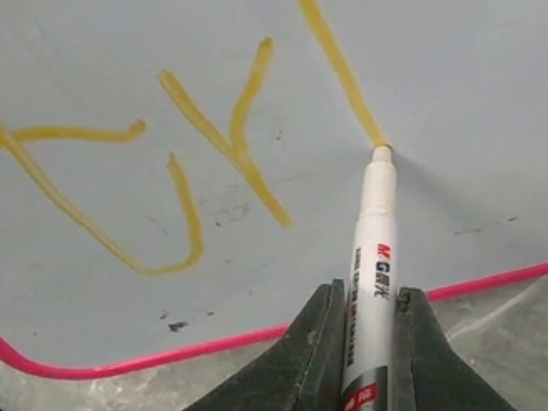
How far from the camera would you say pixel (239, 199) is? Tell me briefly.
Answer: Pixel (239, 199) sits about 0.19 meters away.
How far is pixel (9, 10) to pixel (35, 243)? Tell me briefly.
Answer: I'd say 0.07 meters.
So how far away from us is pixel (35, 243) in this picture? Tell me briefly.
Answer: Roughly 0.20 meters.
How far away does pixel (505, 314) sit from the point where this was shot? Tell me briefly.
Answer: Depth: 0.26 meters.
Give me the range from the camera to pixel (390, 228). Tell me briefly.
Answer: Roughly 0.16 meters from the viewpoint.
